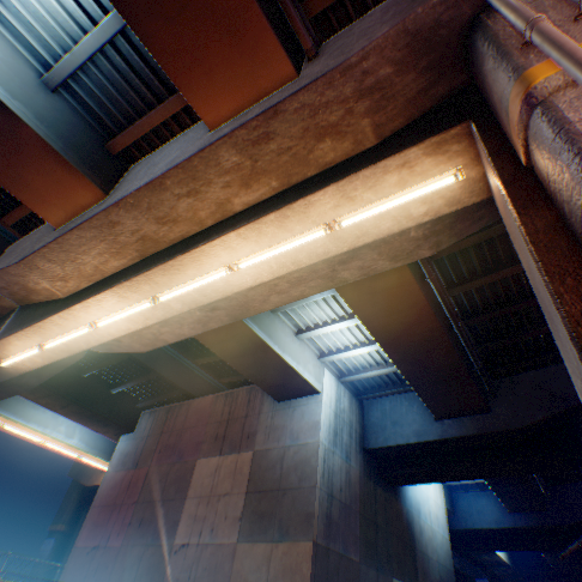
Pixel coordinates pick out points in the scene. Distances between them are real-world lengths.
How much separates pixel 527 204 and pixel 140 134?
8.65m

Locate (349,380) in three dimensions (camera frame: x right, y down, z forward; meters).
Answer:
(2.55, 3.82, 16.65)

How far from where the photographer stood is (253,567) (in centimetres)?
1254

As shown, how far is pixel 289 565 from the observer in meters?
11.9

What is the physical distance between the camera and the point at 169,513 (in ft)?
52.0

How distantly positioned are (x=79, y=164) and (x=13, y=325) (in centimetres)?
632

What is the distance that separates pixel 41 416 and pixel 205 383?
9.55m

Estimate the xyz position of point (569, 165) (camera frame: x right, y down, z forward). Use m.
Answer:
(2.31, -1.04, 3.02)

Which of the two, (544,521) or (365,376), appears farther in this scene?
(544,521)

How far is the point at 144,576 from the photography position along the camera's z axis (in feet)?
48.2

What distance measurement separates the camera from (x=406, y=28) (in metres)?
5.50

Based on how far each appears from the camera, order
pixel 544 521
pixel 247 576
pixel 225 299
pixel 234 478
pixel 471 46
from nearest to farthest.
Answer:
pixel 471 46
pixel 225 299
pixel 247 576
pixel 234 478
pixel 544 521

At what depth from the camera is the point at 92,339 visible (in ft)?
37.2

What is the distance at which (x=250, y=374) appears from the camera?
14.8 m

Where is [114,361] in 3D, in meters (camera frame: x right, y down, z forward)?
(-8.05, 3.17, 18.15)

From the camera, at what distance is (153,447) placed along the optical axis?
18.9 meters

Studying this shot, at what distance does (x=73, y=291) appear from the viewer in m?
10.8

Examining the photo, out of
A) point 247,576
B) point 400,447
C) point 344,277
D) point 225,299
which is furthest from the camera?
point 400,447

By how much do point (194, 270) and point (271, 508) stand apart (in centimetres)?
931

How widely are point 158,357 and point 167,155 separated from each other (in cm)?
1245

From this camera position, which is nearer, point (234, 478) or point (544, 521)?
point (234, 478)

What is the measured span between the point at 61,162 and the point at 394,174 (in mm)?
7334

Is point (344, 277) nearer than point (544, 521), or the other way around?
point (344, 277)
